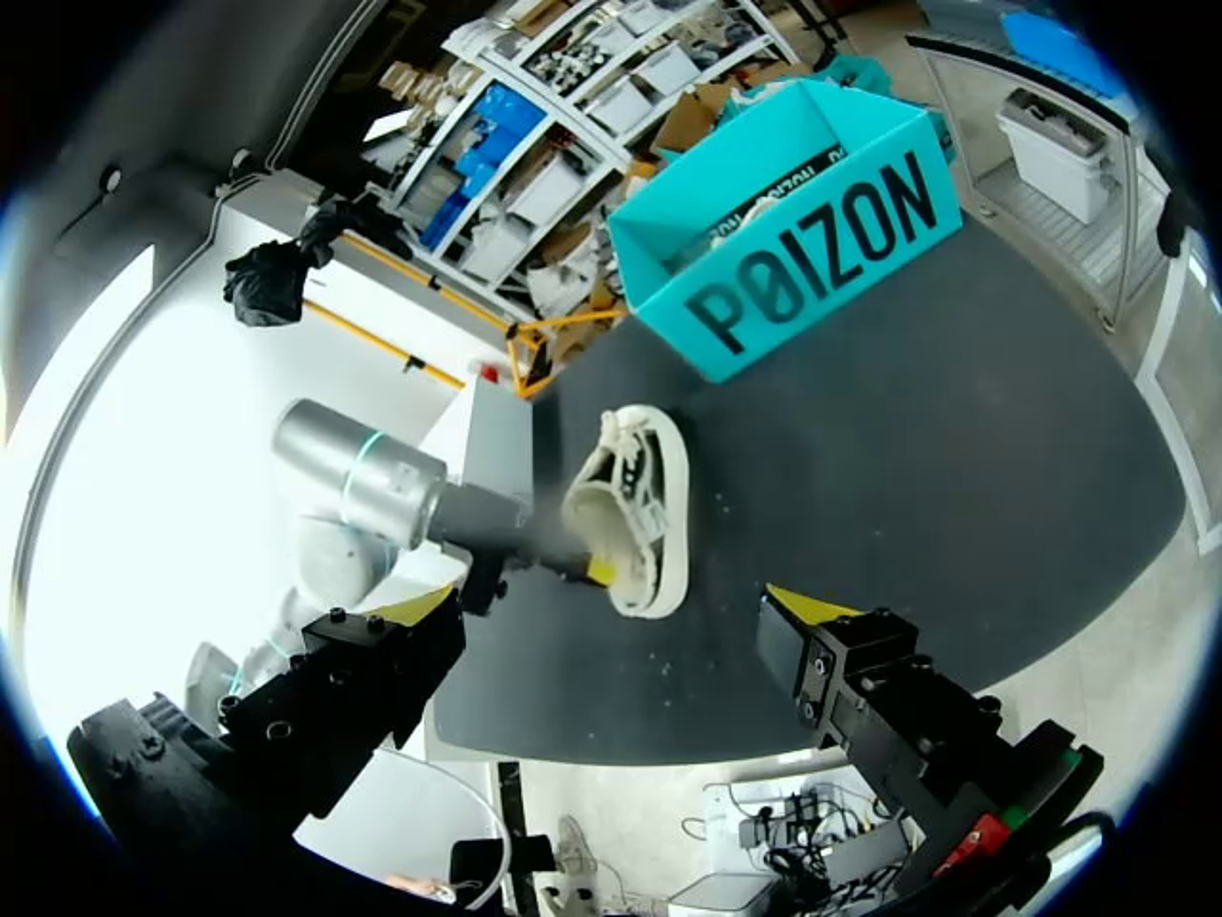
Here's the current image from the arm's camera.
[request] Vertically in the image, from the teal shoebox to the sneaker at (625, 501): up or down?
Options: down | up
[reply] down
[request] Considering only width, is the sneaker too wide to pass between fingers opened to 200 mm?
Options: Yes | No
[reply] No
